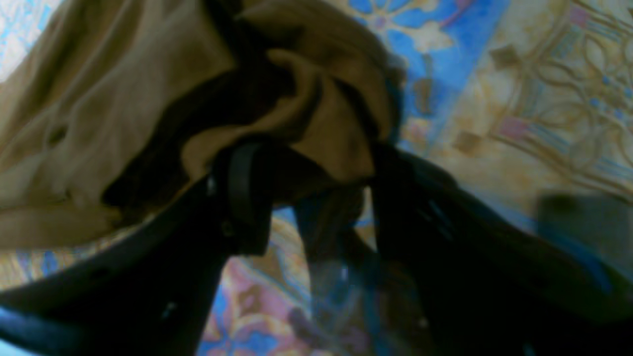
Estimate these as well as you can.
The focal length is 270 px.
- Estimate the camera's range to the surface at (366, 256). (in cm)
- 11.4 cm or so.
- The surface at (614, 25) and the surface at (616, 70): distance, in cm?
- I get 1.5 cm.
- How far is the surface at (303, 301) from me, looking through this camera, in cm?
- The surface at (303, 301) sits about 12.6 cm away.
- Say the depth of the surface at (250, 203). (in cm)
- Maybe 8.4 cm.
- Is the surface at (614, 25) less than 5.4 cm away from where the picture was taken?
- No
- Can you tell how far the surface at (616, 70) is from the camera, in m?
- The camera is 0.084 m from the surface at (616, 70).
